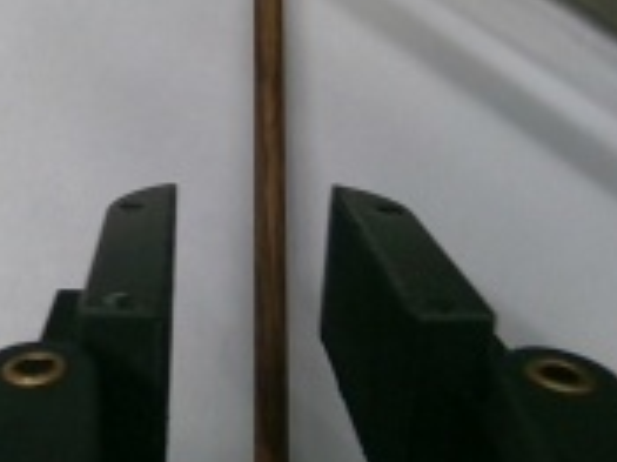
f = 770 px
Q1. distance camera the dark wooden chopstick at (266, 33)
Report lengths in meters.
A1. ~0.164 m

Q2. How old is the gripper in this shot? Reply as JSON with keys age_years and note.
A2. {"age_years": null, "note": "can't tell the gripper's age from a photo"}

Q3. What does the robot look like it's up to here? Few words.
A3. Lining up to grasp a thin rod

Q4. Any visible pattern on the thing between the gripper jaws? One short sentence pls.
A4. It has dark brown streaks like wood grain running along its length.

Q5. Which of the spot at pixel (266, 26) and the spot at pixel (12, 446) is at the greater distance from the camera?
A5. the spot at pixel (266, 26)

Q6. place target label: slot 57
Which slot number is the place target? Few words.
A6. Slot 57

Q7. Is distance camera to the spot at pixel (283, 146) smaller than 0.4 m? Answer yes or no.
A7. yes

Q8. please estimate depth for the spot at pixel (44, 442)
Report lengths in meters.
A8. ~0.059 m

